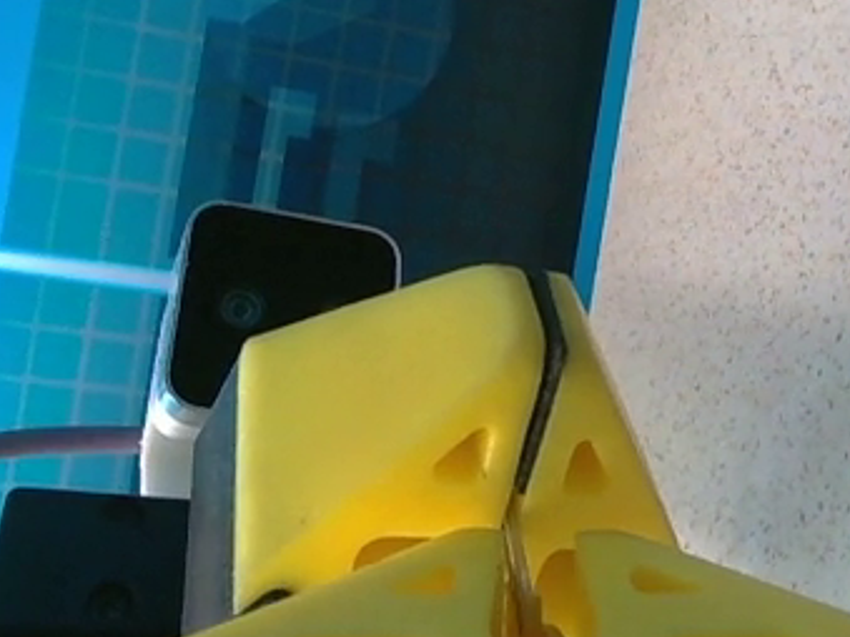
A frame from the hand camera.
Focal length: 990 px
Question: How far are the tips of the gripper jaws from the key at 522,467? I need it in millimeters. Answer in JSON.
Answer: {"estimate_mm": 11}

